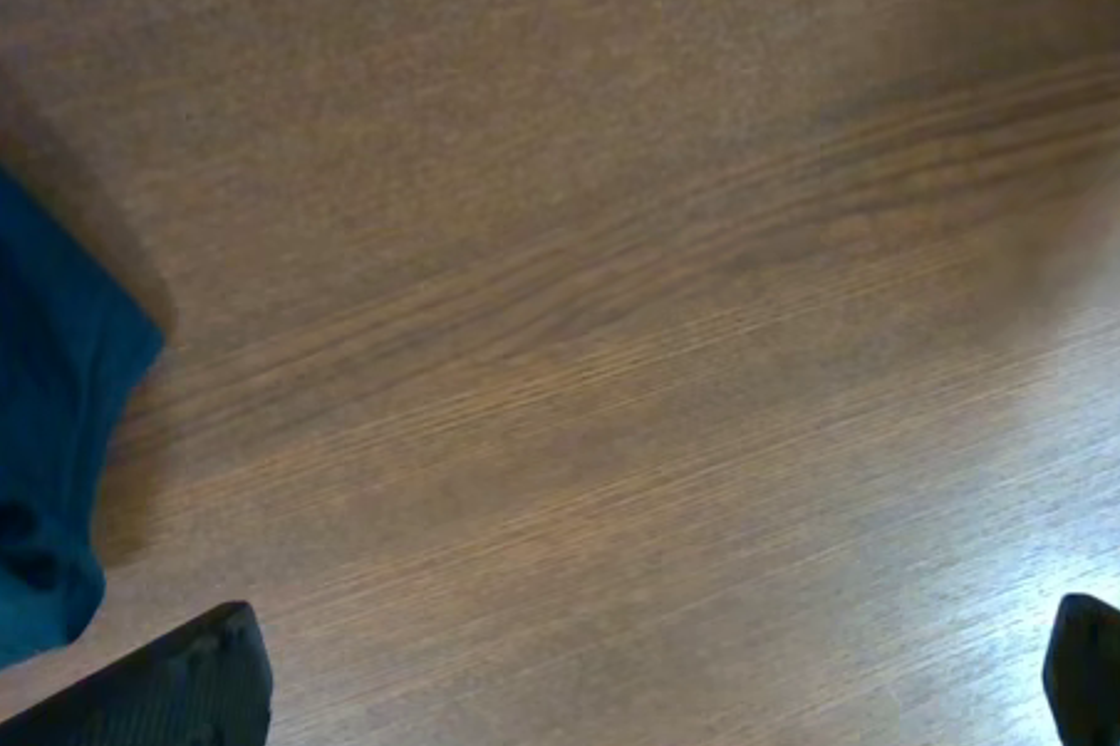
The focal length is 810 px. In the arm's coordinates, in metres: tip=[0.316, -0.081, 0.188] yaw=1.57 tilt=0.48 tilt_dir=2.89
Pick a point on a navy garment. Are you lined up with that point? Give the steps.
Navy garment: pixel (13, 345)
Going straight down, the gripper lands at: (592, 453)
Offset right in the picture ≈ -0.179 m
Offset up in the picture ≈ 0.037 m
Picture right, in the arm's axes = (cos(yaw), sin(yaw)) = (cos(1.57), sin(1.57)) = (0.001, 1.000)
Picture up, in the arm's axes = (-sin(yaw), cos(yaw)) = (-1.000, 0.001)
Move = offset right · picture right + offset up · picture up = -0.179 · (0.001, 1.000) + 0.037 · (-1.000, 0.001) = (-0.037, -0.179) m
New position = tip + move = (0.316, -0.081) + (-0.037, -0.179) = (0.279, -0.260) m
Distance to move = √((-0.037)² + (-0.179)²) = 0.183 m
Lined up (within 0.02 m)? 0.183 ≥ 0.02, so no
